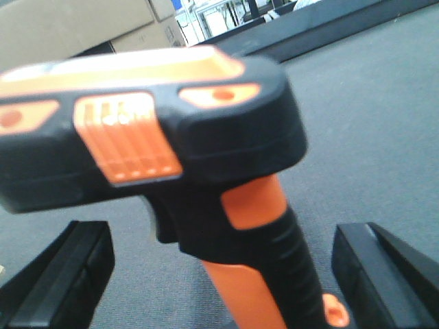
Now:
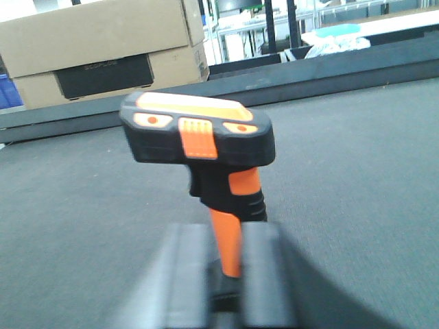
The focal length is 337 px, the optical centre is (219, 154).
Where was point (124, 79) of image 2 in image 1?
hidden
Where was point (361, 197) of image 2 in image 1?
[418, 166]
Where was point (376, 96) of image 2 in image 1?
[390, 33]
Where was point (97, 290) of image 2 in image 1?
out of view
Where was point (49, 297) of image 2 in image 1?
out of view
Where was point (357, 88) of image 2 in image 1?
[363, 30]
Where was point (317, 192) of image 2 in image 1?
[353, 169]
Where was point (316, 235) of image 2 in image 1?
hidden
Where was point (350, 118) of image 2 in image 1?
[366, 64]
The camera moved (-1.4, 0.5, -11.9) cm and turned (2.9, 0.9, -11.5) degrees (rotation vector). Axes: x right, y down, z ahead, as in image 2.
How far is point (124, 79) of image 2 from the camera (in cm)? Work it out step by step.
Same point in image 1: hidden, so can't triangulate
Depth by eye: about 86.6 cm
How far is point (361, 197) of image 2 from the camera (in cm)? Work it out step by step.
Same point in image 1: (418, 166)
Lens distortion: small
With the camera's turn undone = (418, 166) rotated by (-2.9, -0.9, 11.5) degrees = (404, 222)
Shift in x = 404 - 361 = 43 px
Pixels from centre = 404 - 219 = 185 px
Depth = (focal length * move right - pixels from centre * move ahead) / shift = (337 * (-1.4) - 185 * (-11.9)) / 43 = (-471.8 - (-2201.5)) / 43 = 1729.7 / 43 = 40.2 cm
